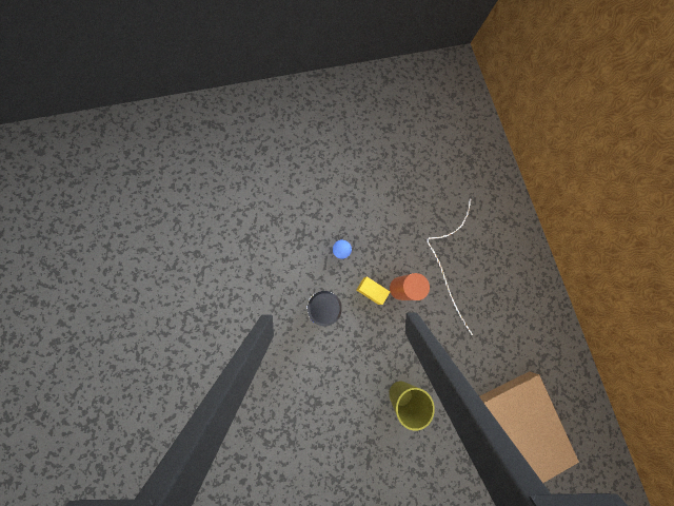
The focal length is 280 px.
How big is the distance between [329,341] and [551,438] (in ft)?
1.514

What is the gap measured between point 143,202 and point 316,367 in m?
0.465

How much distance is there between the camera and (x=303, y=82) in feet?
2.073

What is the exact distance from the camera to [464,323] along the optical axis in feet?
1.903

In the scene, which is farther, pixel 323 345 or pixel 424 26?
pixel 424 26

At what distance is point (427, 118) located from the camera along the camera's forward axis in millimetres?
650

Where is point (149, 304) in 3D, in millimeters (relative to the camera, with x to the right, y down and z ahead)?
(-351, 95, 526)

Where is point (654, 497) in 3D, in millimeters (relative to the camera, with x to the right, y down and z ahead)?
(621, 477, 551)

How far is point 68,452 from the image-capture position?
0.476 metres

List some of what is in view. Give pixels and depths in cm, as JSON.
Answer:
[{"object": "box", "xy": [532, 424], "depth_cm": 53.8}, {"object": "cylinder", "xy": [410, 287], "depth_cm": 49.6}, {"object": "cup", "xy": [412, 405], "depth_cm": 52.9}, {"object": "ball", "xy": [341, 249], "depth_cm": 54.2}, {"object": "block", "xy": [373, 291], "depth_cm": 53.9}, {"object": "can", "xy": [324, 308], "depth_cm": 42.6}]

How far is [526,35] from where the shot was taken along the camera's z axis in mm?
558

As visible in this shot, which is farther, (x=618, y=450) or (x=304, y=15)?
(x=618, y=450)

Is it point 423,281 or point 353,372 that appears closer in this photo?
point 423,281

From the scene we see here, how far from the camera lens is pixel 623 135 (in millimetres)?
448

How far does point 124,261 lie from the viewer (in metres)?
0.533

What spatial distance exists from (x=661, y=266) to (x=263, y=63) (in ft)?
2.608

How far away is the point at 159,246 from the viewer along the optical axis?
21.42 inches

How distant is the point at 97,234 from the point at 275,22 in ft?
1.683
